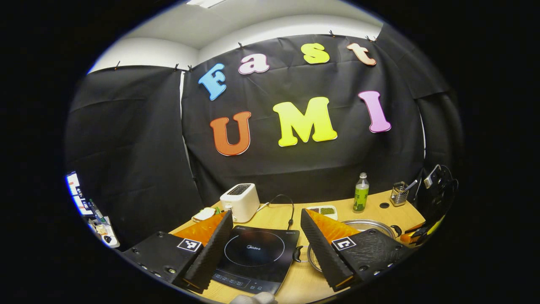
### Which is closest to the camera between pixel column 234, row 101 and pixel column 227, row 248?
Pixel column 227, row 248

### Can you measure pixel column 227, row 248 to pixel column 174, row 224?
About 686mm

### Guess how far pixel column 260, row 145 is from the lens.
About 770mm

